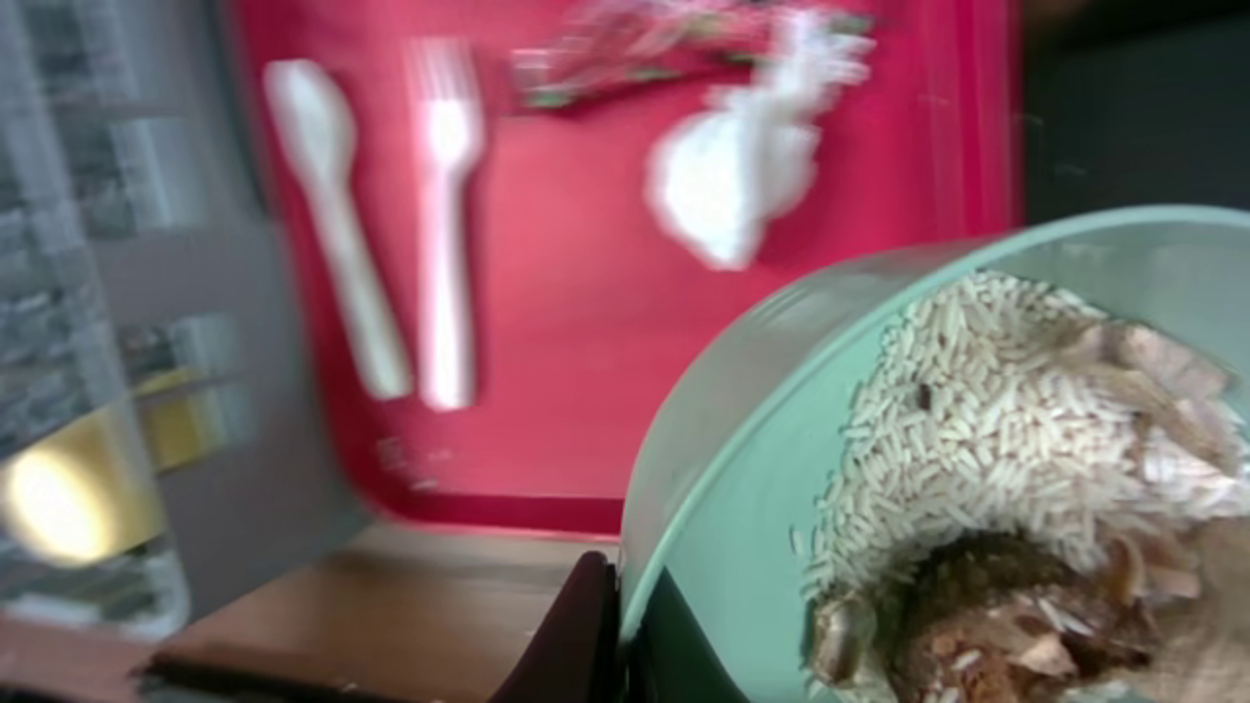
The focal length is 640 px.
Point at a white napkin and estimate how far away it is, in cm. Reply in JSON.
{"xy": [731, 159], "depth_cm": 20.9}
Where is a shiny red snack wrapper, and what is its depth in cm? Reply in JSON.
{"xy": [631, 41], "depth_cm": 23.7}
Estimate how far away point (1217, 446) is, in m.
0.113
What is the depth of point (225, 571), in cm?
27.0
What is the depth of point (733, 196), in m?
0.210
